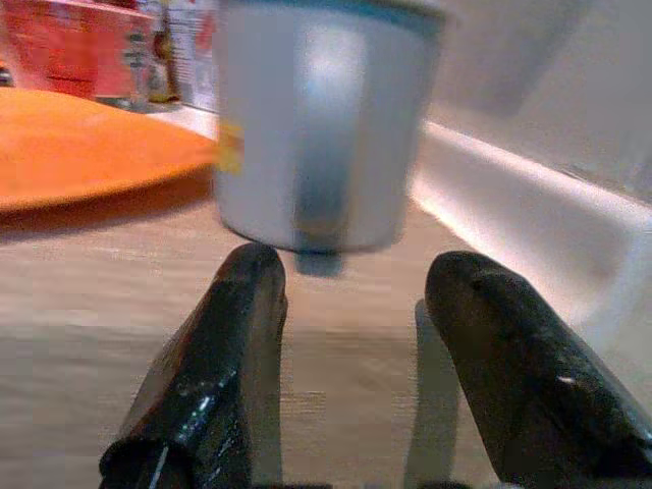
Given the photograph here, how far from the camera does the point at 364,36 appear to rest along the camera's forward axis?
109mm

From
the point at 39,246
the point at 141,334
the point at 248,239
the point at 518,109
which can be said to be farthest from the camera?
the point at 518,109

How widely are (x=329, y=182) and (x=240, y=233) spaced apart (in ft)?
0.128

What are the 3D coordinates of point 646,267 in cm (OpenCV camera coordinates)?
(8.8, 0.8, 11.3)

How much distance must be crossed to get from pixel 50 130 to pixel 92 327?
194 millimetres

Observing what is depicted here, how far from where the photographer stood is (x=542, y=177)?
150 mm

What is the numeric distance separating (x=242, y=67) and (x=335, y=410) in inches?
3.96

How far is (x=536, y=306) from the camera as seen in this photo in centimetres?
7.0

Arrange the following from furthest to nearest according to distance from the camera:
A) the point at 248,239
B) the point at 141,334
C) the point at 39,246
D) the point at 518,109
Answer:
the point at 518,109, the point at 248,239, the point at 39,246, the point at 141,334

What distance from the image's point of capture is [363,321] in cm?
10.8

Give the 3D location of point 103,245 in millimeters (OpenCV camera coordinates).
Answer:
(-67, 2, 125)

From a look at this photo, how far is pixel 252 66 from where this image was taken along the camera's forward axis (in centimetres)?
11.9

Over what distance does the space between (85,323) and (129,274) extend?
0.022 m

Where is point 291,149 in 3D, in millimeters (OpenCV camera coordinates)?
(-10, -26, 121)

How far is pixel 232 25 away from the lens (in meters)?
0.119

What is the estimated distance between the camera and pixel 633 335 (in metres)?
0.124

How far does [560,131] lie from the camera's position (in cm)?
14.8

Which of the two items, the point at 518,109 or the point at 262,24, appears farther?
the point at 518,109

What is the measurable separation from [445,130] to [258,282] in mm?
174

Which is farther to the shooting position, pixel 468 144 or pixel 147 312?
pixel 468 144

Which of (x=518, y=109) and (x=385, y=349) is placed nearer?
(x=385, y=349)

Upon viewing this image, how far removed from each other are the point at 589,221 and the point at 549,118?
49 mm

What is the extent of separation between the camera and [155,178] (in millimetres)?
143
